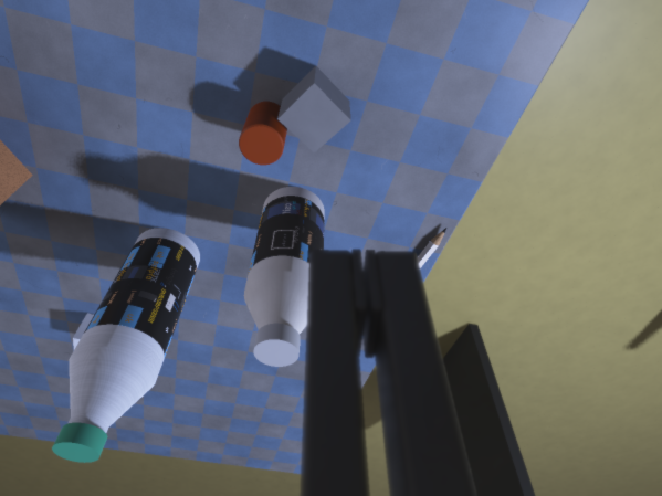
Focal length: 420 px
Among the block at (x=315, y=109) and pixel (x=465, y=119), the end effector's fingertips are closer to the block at (x=315, y=109).
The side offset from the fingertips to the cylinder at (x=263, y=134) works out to 5 centimetres left.
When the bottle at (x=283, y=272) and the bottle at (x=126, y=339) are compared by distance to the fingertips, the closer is the bottle at (x=283, y=272).
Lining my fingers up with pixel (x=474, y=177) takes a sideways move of 13 centimetres right.
